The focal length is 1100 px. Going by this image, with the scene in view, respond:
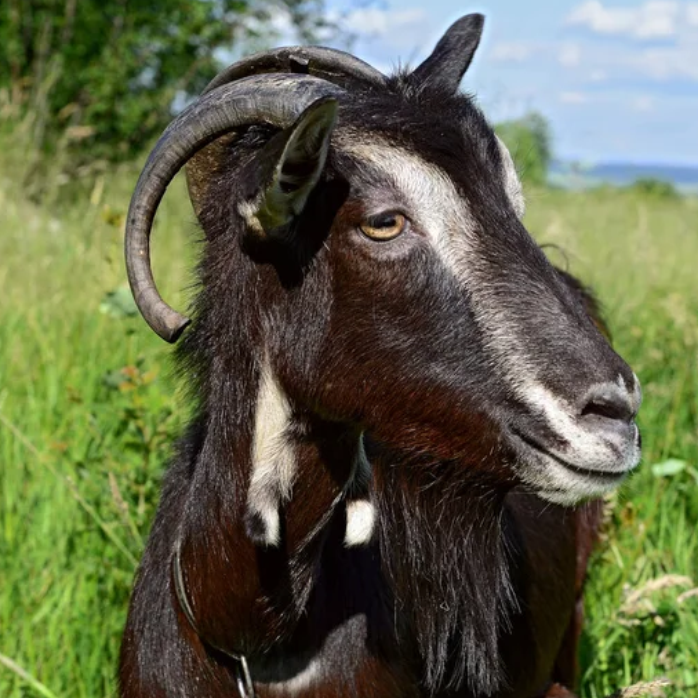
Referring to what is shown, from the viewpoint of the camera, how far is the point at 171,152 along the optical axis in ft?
7.44

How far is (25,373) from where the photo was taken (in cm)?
485

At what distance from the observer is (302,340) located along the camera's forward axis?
2.23 metres

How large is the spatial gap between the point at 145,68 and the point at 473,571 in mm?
9100

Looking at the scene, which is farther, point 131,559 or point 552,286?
point 131,559

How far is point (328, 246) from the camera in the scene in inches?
85.9

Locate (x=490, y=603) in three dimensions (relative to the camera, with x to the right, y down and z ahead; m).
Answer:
(0.33, 0.59, 2.53)

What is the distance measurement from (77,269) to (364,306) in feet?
13.3

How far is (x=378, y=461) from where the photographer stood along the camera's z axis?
2.38 meters

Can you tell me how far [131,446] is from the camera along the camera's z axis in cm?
369

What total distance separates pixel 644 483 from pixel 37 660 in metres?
2.29

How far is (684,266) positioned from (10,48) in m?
6.31

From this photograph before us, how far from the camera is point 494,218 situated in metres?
2.18

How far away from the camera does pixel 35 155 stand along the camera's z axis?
27.7 feet

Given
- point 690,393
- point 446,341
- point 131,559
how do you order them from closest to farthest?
point 446,341 → point 131,559 → point 690,393

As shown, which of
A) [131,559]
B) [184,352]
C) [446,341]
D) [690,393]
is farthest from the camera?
[690,393]

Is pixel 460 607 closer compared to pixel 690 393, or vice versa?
pixel 460 607

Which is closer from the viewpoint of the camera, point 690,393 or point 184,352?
point 184,352

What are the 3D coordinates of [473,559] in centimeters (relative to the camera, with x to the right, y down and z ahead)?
(28, 47, 246)

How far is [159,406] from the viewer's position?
401 cm

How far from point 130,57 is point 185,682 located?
28.0 feet

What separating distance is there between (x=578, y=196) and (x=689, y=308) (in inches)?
320

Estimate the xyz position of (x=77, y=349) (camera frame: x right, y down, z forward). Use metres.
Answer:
(-1.22, 0.00, 5.00)
